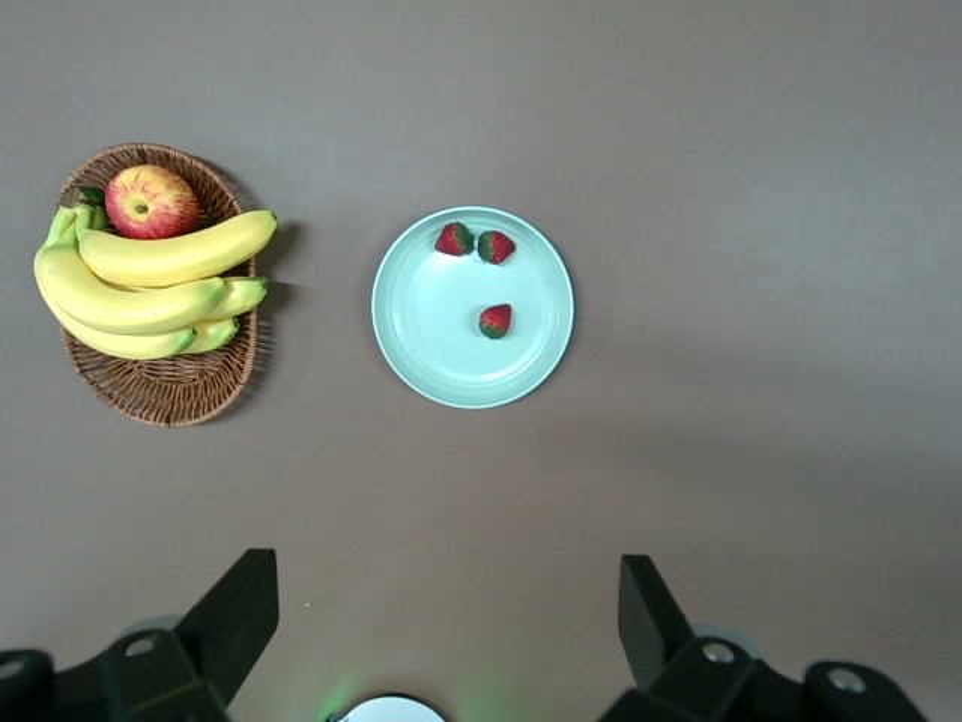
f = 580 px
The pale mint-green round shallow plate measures 19.8 centimetres across.
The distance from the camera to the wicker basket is 61.8 centimetres.
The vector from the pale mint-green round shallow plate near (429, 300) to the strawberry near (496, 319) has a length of 7.9 centimetres.
